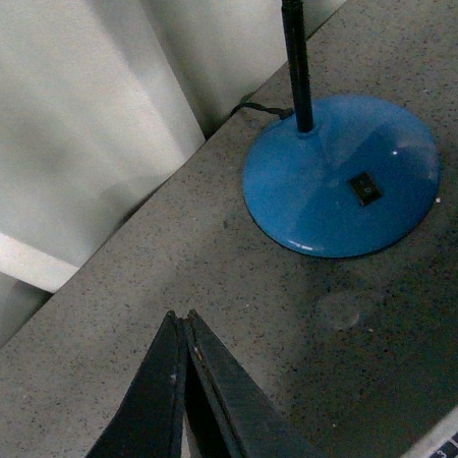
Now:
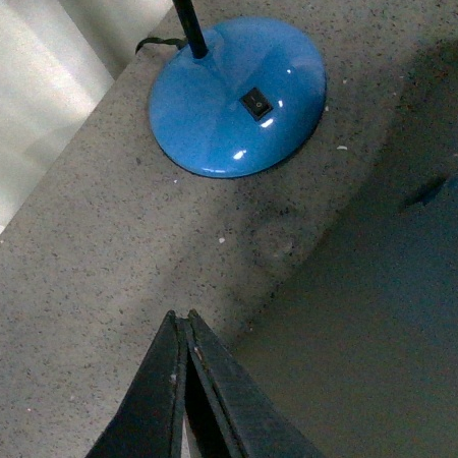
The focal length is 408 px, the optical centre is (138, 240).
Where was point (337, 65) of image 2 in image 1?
[453, 156]
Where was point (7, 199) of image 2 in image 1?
[84, 241]
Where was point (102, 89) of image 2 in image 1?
[193, 145]
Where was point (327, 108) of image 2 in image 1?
[438, 200]
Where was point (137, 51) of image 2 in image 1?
[233, 113]
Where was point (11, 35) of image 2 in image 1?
[124, 93]
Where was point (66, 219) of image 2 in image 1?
[143, 271]
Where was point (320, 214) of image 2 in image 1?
[422, 312]
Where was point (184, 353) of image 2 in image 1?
on the gripper
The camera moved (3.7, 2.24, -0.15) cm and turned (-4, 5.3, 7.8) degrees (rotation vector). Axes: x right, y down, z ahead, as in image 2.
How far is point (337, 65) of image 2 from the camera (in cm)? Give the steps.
In image 1: (453, 156)
Lens distortion: small
Without the rotation = (453, 156) rotated by (4, -5.3, -7.8) degrees = (387, 94)
Parallax in x = 387 - 337 = 50 px
Pixels from centre = 387 - 138 = 249 px
Depth = (focal length × move right - pixels from centre × move ahead) / parallax = (408 × 3.7 - 249 × (-0.15)) / 50 = (1509.6 - (-37.35)) / 50 = 1546.95 / 50 = 30.9 cm
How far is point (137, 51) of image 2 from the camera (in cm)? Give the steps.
In image 1: (233, 113)
Lens distortion: small
Without the rotation = (233, 113) rotated by (4, -5.3, -7.8) degrees = (176, 74)
Parallax in x = 176 - 137 = 39 px
Pixels from centre = 176 - 138 = 38 px
Depth = (focal length × move right - pixels from centre × move ahead) / parallax = (408 × 3.7 - 38 × (-0.15)) / 39 = (1509.6 - (-5.7)) / 39 = 1515.3 / 39 = 38.9 cm
